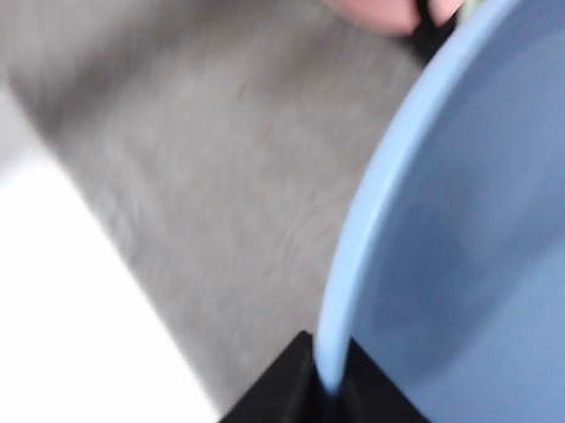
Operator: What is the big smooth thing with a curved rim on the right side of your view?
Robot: It looks like a blue dish, such as a plate or bowl.
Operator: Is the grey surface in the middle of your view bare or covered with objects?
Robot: Mostly bare
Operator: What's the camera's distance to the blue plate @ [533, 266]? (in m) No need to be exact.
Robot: 0.15 metres
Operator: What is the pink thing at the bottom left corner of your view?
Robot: There is no pink thing at the bottom left; the pink thing is at the top of the view, and it's too cut off to identify.
